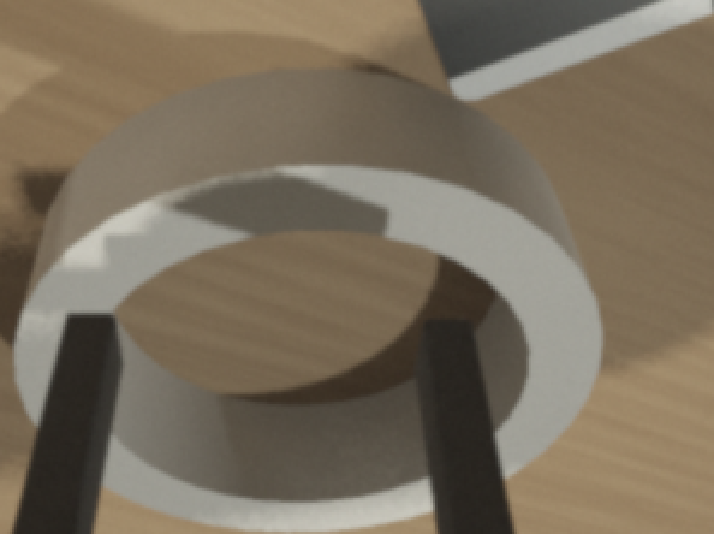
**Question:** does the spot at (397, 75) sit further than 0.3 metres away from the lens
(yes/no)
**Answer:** No

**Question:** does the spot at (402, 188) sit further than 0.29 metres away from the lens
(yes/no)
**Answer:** No

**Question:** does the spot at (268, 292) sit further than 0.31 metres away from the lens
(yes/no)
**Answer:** No

